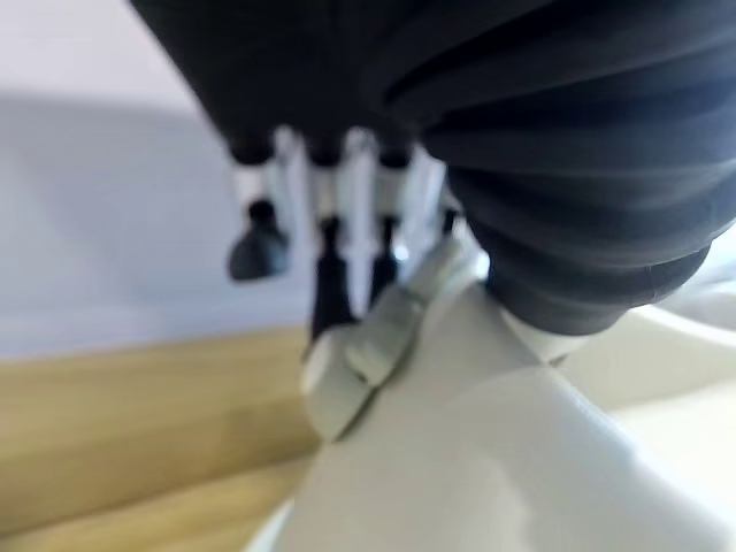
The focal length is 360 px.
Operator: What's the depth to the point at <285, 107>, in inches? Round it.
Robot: about 3 inches
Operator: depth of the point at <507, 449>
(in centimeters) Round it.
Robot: about 8 centimeters
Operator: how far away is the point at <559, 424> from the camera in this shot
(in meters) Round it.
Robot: about 0.08 meters
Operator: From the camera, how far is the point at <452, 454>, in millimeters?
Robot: about 89 millimeters
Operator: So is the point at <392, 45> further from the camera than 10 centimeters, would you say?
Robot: nope
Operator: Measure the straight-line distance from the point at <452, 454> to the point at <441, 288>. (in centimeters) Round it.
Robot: about 6 centimeters
